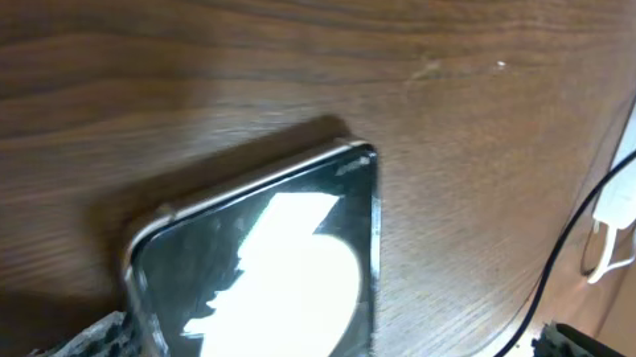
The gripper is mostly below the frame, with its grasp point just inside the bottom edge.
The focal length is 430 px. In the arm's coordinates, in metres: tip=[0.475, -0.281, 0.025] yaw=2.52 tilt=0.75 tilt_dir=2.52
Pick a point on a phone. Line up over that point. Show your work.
Phone: pixel (251, 257)
Where the gripper would land: (268, 283)
Error right in the image ≈ -0.004 m
Error up in the image ≈ 0.011 m
Image right, in the arm's axes = (cos(yaw), sin(yaw)) = (cos(2.52), sin(2.52)) = (-0.813, 0.582)
Image up, in the arm's axes = (-sin(yaw), cos(yaw)) = (-0.582, -0.813)
Move = error right × image right + error up × image up = -0.004 × (-0.813, 0.582) + 0.011 × (-0.582, -0.813) = (-0.003, -0.011) m
Target = tip + move = (0.475, -0.281) + (-0.003, -0.011) = (0.472, -0.292) m
Length of the move = √((-0.003)² + (-0.011)²) = 0.011 m
Lined up before the move (within 0.02 m)? 0.011 < 0.02, so yes
